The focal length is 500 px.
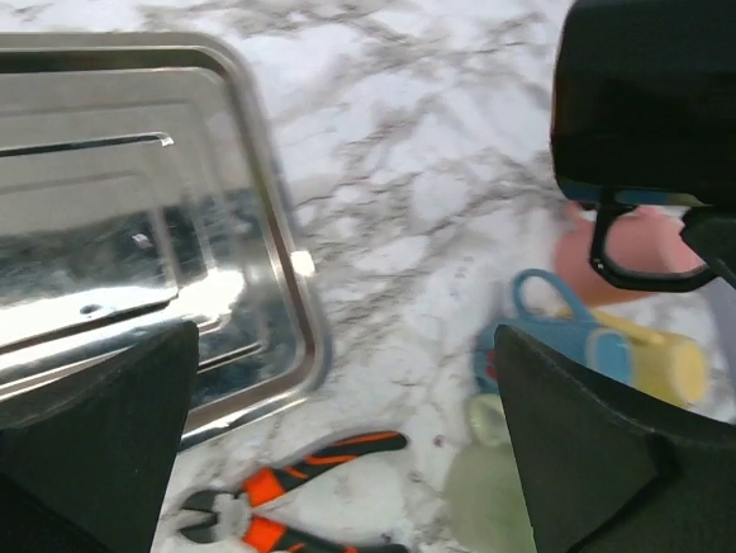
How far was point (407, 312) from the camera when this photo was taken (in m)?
0.397

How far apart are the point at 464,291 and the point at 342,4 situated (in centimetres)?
26.3

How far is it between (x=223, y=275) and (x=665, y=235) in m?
0.358

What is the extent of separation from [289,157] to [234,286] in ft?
0.345

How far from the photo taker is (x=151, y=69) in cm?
32.5

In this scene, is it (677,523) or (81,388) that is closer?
(677,523)

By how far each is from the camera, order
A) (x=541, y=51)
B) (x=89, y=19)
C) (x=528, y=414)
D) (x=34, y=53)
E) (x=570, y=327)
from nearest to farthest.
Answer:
1. (x=528, y=414)
2. (x=34, y=53)
3. (x=89, y=19)
4. (x=570, y=327)
5. (x=541, y=51)

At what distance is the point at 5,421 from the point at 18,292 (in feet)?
0.765

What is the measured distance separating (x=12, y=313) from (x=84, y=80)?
14.7 centimetres

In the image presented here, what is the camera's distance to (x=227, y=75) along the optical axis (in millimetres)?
344

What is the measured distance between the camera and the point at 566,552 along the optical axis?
0.097 m

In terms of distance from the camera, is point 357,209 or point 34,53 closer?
point 34,53

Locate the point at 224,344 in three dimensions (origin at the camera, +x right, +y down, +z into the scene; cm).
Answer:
(-9.3, 4.4, 32.1)

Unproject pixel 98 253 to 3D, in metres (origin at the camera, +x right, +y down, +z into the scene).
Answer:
(-0.160, -0.014, 0.293)

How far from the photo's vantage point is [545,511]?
0.355 ft

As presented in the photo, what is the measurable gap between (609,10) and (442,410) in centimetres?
30.6

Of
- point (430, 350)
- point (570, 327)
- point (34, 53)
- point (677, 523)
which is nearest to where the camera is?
point (677, 523)

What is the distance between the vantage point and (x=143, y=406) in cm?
11.3

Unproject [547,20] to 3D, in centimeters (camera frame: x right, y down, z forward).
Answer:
(20.3, -28.8, 55.3)

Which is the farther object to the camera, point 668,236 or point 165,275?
point 668,236

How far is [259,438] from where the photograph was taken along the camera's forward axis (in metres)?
0.324

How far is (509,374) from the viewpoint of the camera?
0.438 feet

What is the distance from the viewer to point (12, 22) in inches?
11.40
